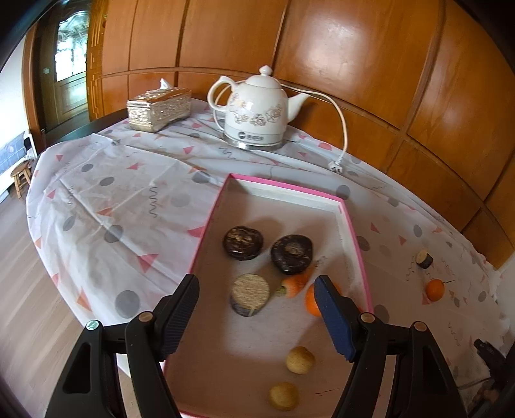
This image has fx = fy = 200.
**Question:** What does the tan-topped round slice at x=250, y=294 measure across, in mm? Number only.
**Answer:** 33

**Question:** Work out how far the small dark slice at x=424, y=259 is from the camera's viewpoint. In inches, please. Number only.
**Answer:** 10.3

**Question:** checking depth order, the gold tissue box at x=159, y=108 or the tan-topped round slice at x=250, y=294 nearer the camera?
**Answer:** tan-topped round slice

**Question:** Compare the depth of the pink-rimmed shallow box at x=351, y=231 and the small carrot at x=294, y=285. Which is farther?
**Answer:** pink-rimmed shallow box

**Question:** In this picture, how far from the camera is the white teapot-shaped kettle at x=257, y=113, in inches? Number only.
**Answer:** 14.1

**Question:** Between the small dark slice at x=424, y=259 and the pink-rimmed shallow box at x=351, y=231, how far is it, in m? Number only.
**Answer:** 0.189

